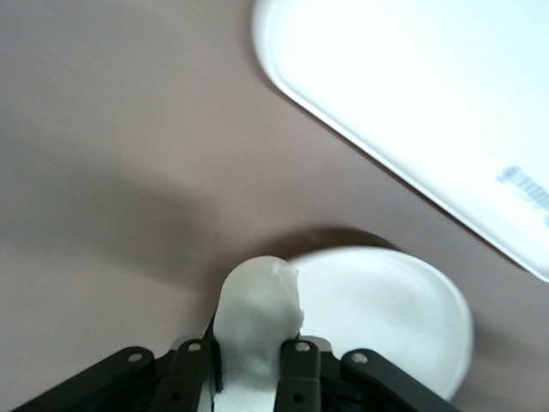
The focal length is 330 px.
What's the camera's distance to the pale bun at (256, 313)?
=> 12.3 cm
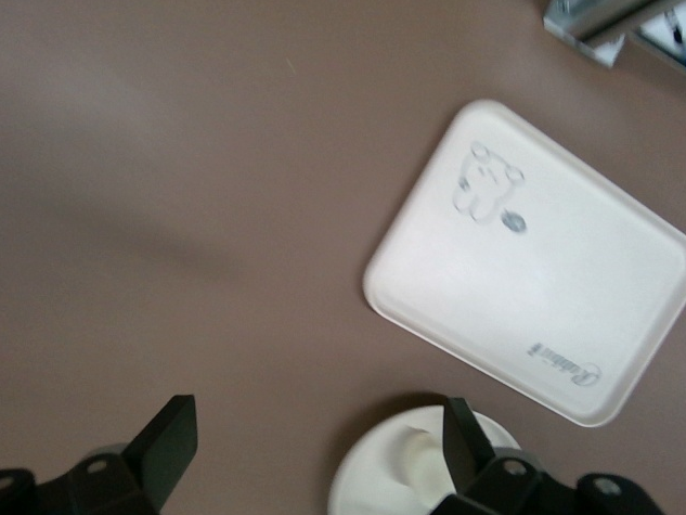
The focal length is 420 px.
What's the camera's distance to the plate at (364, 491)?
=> 39.1 cm
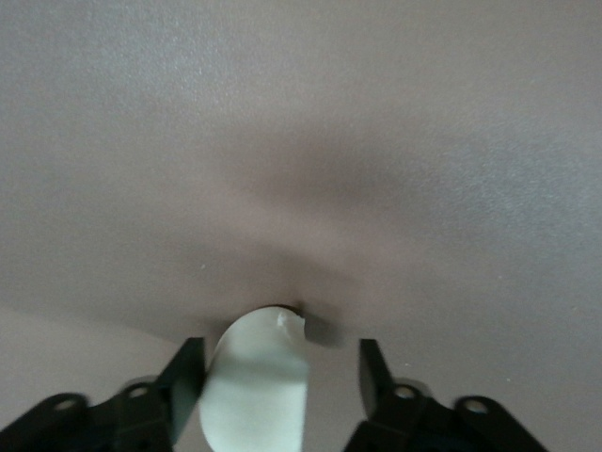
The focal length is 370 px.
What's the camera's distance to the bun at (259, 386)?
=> 13.0 cm
